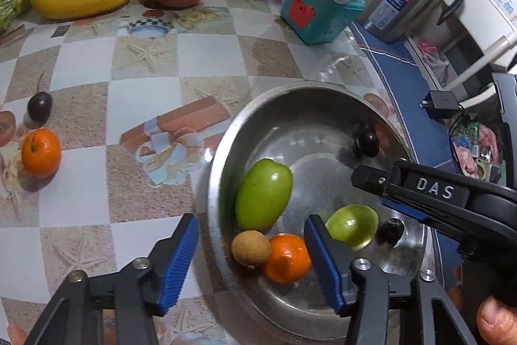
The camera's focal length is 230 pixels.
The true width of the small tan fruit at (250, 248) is three centimetres.
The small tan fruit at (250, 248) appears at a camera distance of fourteen centimetres.
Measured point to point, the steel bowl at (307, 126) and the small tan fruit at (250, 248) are thirteen centimetres apart.
